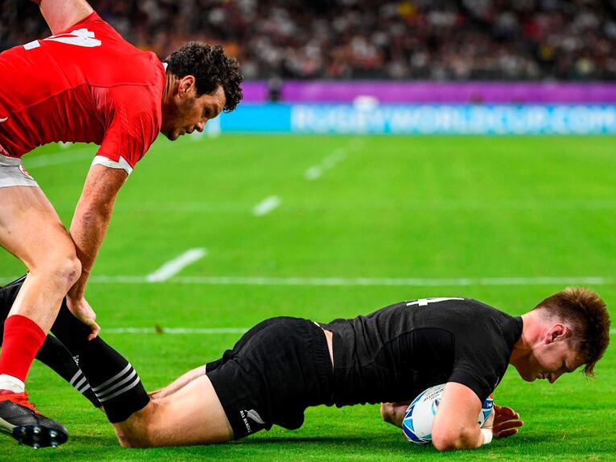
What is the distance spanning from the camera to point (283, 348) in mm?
11336

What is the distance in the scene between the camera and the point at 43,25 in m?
46.5

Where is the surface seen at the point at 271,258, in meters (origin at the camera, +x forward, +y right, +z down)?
(27.41, -0.45, 0.34)

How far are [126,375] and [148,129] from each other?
52.0 inches

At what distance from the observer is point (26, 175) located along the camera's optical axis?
1116 cm

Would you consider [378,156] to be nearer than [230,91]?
No

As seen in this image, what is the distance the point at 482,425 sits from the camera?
11.5 meters

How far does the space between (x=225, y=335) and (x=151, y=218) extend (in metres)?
17.3

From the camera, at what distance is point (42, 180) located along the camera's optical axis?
46410mm

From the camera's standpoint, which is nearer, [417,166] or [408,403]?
[408,403]

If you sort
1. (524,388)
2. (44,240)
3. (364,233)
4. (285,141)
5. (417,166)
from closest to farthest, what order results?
(44,240) → (524,388) → (364,233) → (417,166) → (285,141)

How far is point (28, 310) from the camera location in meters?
10.3

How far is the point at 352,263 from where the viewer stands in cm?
2664

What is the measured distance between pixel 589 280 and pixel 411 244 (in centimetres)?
605

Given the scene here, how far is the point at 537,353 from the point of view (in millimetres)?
11257

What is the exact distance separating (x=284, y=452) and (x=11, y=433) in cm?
195

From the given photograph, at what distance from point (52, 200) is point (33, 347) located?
28953 mm

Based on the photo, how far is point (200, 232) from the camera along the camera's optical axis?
3234 cm

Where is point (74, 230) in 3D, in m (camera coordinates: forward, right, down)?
(10.59, -1.14, 0.00)

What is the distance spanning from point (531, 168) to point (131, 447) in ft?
147

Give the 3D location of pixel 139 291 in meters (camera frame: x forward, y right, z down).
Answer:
(22.64, -1.75, 0.63)

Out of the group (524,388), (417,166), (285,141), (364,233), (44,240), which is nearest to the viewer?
(44,240)

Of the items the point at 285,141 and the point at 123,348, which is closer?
the point at 123,348
